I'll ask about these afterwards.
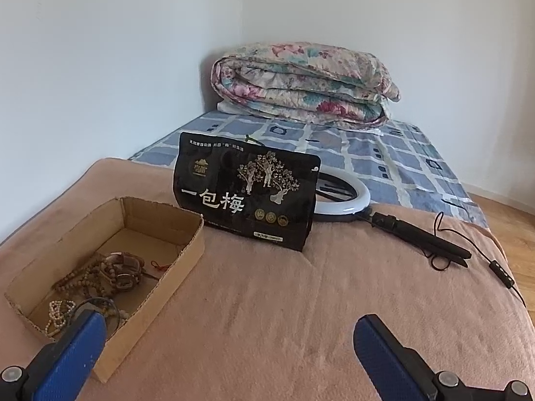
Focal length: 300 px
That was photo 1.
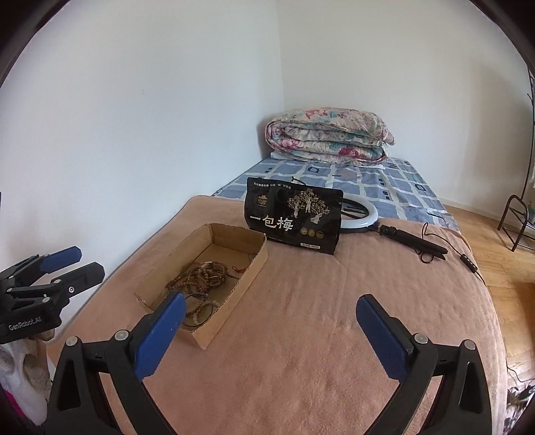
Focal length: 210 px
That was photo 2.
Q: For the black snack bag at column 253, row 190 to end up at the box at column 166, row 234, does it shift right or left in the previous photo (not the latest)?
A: left
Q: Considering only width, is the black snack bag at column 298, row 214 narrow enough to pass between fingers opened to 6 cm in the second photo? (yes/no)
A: no
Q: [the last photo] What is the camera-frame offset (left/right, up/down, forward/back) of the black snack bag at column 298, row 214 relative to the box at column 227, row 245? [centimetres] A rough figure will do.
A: right 17; up 7; back 3
